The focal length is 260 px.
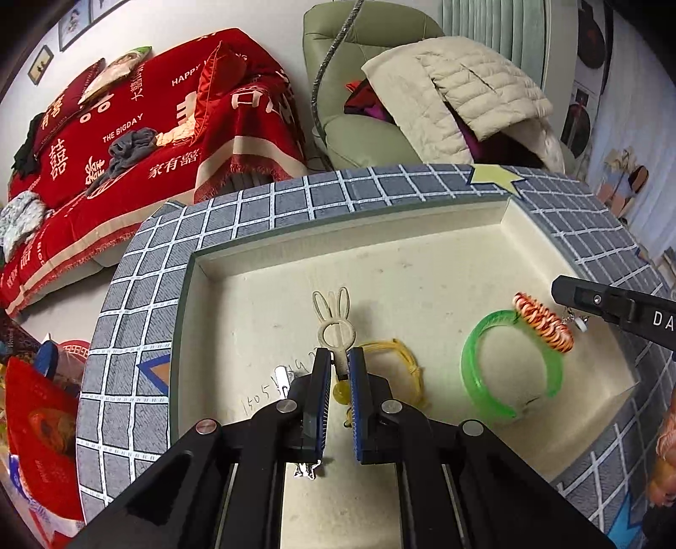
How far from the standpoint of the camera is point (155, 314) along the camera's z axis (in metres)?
0.18

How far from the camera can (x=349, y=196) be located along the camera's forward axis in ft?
0.86

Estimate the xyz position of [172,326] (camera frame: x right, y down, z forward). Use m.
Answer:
(-0.133, 0.030, 0.173)

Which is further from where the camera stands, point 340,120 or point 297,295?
point 340,120

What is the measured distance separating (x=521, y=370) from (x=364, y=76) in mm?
1075

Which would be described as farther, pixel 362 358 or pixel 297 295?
pixel 297 295

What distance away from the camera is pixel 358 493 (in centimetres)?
10.3

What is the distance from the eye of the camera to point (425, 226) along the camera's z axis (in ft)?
0.69

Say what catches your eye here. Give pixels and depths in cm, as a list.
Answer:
- red printed throw (169,127): 88.5 cm
- cream rabbit-eared clip (334,321): 14.5 cm
- yellow bead (341,393): 12.9 cm
- pale green armchair (359,135): 52.8 cm
- cream tray (380,262): 19.9 cm
- cream quilted jacket (465,85): 38.7 cm

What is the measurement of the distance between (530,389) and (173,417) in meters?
0.21

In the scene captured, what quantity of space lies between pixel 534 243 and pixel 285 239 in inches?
8.57

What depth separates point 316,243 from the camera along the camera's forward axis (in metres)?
0.20

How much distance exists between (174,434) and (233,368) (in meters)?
0.06

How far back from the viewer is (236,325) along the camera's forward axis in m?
0.17

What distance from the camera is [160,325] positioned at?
0.573ft

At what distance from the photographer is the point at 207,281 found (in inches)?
7.33

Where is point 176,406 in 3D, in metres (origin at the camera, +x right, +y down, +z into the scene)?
(-0.087, 0.062, 0.108)

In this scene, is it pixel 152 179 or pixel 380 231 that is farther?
pixel 152 179
